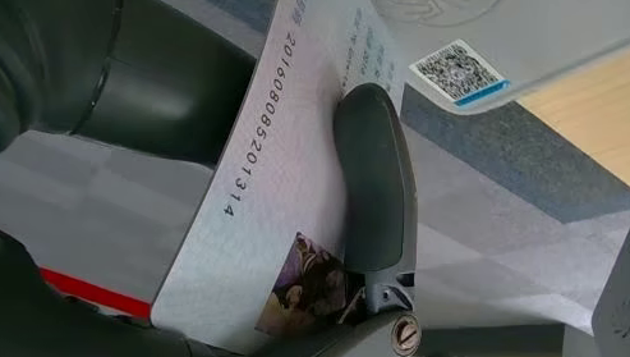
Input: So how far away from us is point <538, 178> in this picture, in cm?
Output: 170.0
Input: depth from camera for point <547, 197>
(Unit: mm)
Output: 1792
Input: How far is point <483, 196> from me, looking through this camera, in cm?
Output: 191.4
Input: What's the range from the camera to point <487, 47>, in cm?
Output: 15.6
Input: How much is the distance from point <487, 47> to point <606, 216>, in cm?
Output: 191.1
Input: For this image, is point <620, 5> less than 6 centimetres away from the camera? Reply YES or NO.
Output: NO
